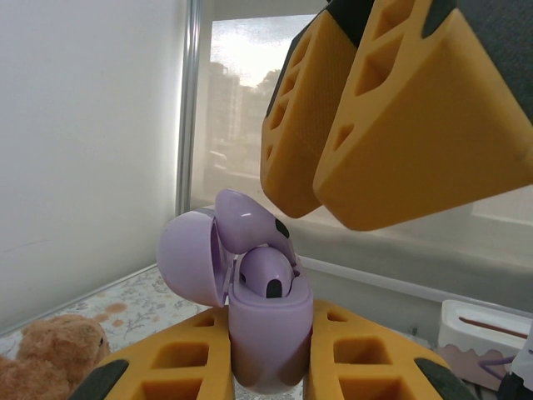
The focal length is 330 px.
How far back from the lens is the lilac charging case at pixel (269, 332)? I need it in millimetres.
It's 69 millimetres away.
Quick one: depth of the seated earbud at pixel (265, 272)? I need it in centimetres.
Roughly 7.4 centimetres.
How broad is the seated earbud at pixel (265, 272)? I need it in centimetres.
It measures about 1.3 centimetres.
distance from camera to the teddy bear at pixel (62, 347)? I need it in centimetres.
Looks like 41.1 centimetres.
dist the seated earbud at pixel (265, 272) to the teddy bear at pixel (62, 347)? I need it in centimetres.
That's roughly 45.6 centimetres.
